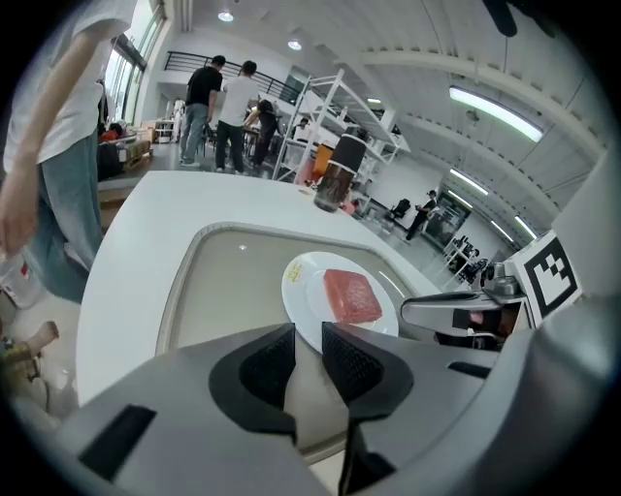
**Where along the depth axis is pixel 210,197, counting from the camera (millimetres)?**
253 mm.

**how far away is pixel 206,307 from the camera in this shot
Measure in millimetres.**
104 mm.

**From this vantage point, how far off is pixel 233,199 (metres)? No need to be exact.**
0.28 m.

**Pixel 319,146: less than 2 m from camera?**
Yes.

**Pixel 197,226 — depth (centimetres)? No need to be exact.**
18 cm.

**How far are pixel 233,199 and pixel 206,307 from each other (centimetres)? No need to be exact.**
25 cm.

